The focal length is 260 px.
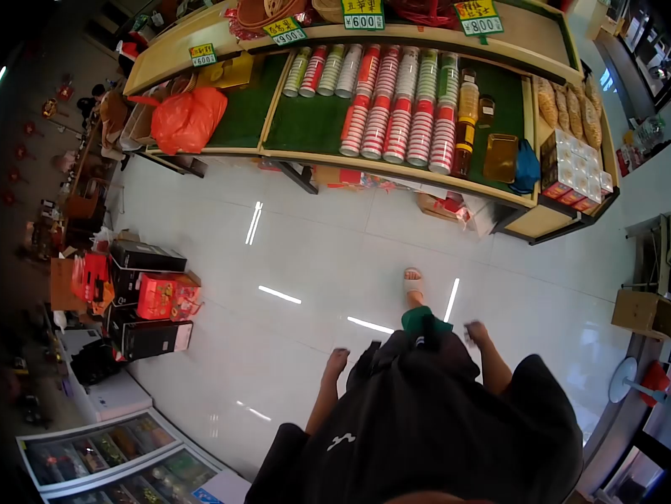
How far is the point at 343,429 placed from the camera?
0.294 meters

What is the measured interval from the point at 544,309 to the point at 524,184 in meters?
1.002

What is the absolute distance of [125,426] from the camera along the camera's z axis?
149.1 cm

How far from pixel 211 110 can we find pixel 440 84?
116.0 cm

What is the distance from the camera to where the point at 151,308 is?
152.0 cm

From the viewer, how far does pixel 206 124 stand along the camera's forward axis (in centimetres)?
114.7

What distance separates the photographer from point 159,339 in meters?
1.552

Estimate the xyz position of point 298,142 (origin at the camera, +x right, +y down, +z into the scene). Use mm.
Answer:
(-163, -474, 1049)

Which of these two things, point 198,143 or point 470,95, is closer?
point 470,95

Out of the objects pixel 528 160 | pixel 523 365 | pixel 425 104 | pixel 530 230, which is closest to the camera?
pixel 523 365

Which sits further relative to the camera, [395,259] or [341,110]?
[395,259]

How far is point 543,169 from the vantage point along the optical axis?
28.34 inches

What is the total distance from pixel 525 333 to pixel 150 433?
10.925 ft

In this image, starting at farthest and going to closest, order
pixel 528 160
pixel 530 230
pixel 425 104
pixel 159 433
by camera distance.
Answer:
1. pixel 159 433
2. pixel 530 230
3. pixel 425 104
4. pixel 528 160

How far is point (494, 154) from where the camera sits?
2.603ft

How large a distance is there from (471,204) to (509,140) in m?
0.405

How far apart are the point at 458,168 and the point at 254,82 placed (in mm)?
1117

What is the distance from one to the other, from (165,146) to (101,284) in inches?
41.62

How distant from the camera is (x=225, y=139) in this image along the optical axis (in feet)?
3.847

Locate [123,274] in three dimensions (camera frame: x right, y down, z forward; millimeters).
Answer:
(-1534, 164, 1405)

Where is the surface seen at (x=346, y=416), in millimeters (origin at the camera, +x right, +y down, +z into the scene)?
(17, 250, 337)

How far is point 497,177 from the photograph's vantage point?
774mm
